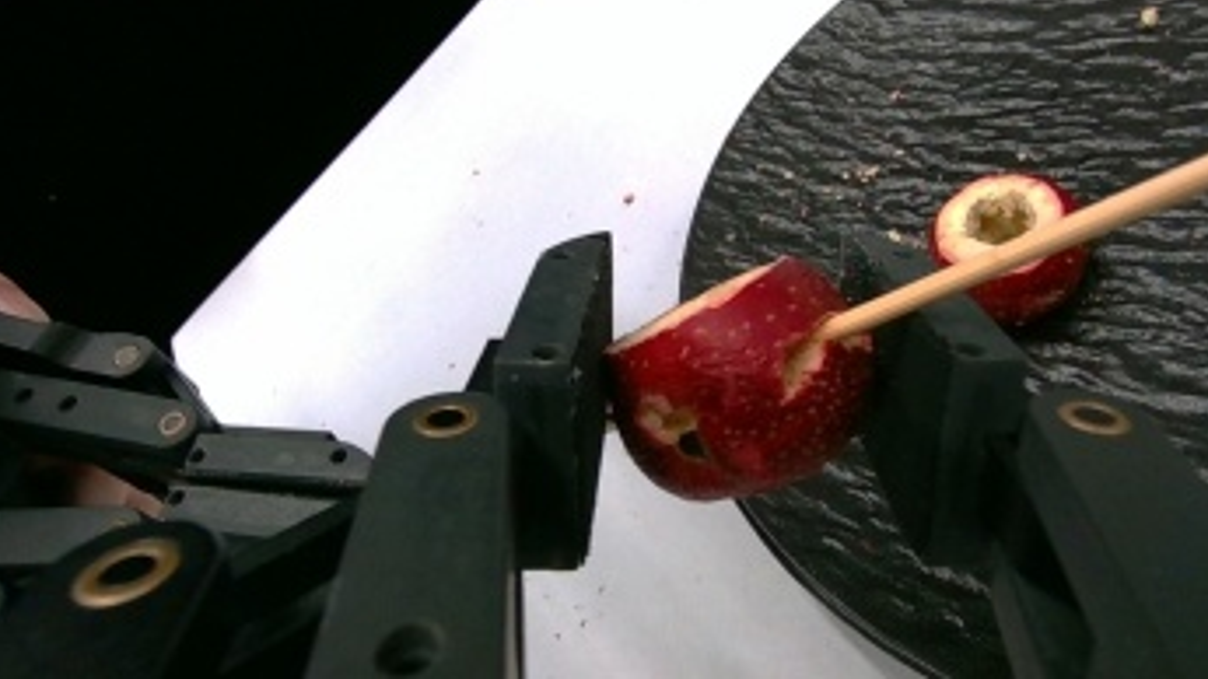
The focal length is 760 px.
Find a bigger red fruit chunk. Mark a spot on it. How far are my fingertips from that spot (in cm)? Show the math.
Where the fingertips would meet: pixel (727, 303), depth: about 11.2 cm
Bigger red fruit chunk: pixel (737, 397), depth: about 8.2 cm
Forward = object depth - fingertip depth = 8.2 - 11.2 = -3.0 cm
Right of the fingertips: about -0.1 cm
Down from the fingertips: about 0.8 cm
Total distance = sqrt(forward^2 + right^2 + down^2) = sqrt((-3.0)^2 + (-0.1)^2 + 0.8^2) = 3.1 cm
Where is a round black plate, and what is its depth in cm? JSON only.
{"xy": [982, 68], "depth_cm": 19.9}
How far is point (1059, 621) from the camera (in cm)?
6.3
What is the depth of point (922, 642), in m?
0.126
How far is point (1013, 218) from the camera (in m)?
0.153
